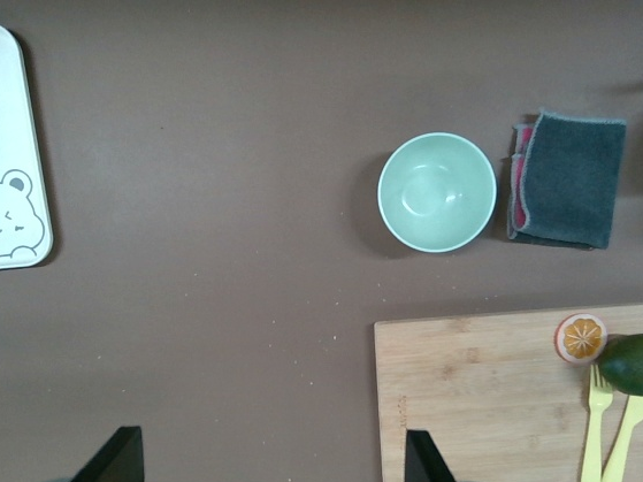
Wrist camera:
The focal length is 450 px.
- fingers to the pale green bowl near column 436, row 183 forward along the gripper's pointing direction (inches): 13.4
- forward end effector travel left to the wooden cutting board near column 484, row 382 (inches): 13.4
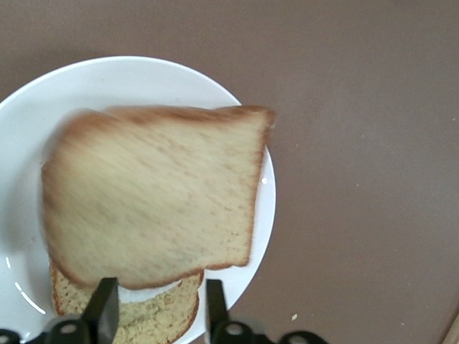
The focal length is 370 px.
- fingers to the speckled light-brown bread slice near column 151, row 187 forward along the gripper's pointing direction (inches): 2.1
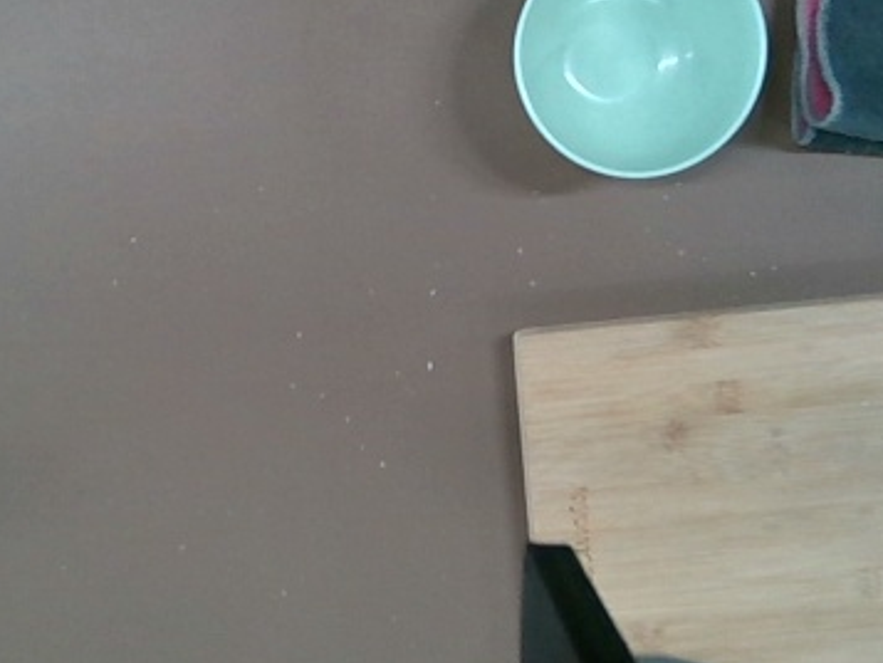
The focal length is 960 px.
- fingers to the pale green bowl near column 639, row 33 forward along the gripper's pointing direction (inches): 13.6
